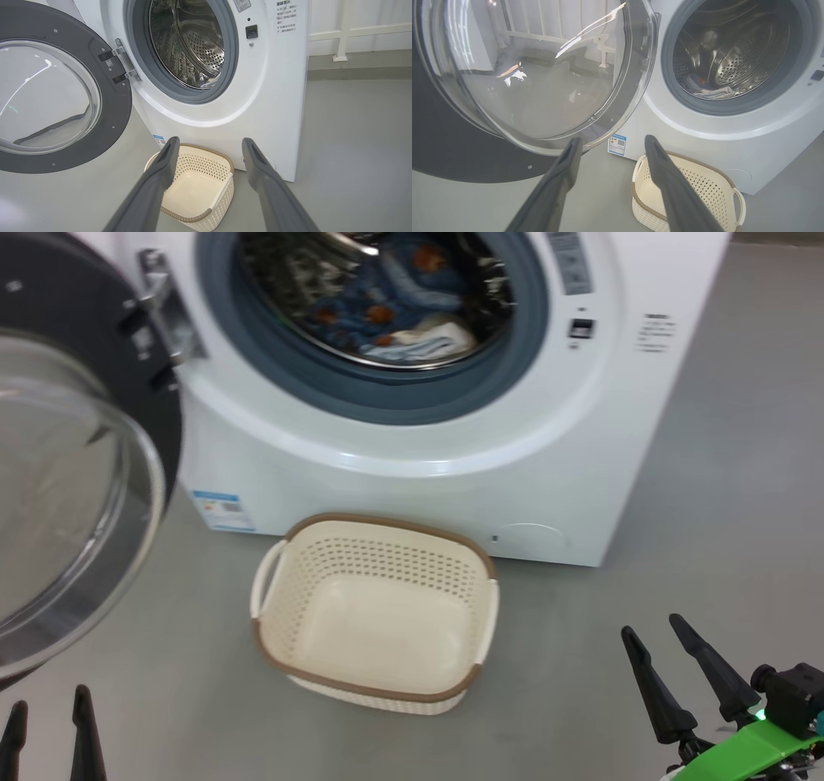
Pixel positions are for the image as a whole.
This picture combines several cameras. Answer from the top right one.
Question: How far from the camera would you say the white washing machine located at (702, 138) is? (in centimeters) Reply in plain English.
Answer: I'd say 48.0 cm.

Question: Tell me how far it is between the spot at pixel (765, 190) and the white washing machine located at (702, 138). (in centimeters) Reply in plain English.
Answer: My estimate is 37.9 cm.

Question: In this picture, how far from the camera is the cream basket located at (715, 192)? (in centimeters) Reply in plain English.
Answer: 49.4 cm or so.

